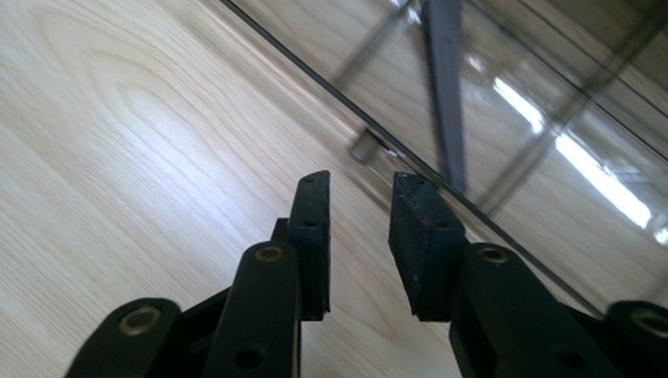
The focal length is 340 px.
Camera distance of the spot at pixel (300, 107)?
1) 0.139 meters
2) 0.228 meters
1
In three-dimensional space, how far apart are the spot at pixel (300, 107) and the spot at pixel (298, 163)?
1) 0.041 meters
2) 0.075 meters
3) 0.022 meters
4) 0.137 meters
3
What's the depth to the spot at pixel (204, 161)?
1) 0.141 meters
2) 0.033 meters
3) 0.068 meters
1
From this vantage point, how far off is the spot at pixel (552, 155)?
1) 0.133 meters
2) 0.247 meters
1
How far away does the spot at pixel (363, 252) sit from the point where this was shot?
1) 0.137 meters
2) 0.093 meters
1
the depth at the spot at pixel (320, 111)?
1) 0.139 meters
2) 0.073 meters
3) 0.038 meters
1
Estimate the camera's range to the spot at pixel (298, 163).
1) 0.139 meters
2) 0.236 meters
1
